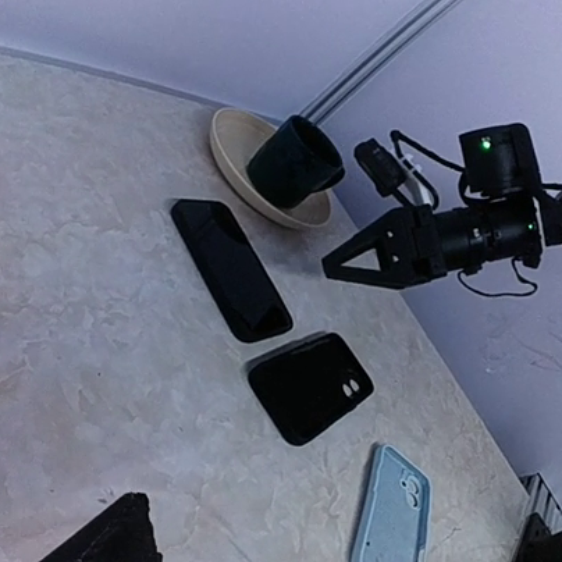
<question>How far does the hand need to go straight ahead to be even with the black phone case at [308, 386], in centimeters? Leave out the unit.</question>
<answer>28.6</answer>
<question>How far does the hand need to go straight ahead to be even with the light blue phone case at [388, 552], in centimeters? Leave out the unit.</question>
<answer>17.1</answer>
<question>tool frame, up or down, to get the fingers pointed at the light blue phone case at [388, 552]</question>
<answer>down</answer>
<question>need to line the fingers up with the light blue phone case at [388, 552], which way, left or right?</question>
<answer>right</answer>
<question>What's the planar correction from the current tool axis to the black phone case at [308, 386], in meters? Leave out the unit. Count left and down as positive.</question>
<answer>(+0.042, +0.190)</answer>
